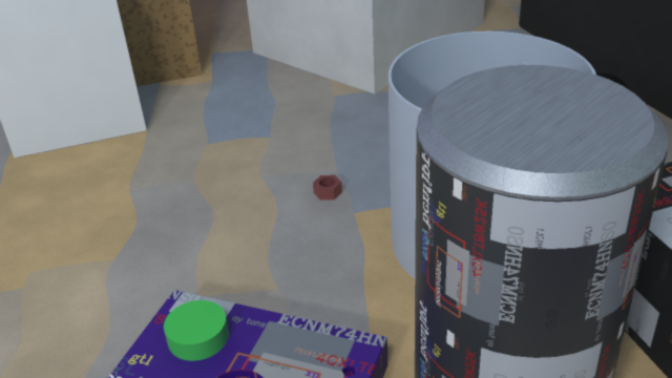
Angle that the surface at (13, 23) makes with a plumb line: 0 degrees
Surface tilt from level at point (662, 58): 90 degrees
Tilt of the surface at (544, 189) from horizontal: 45 degrees
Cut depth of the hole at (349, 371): 3 millimeters
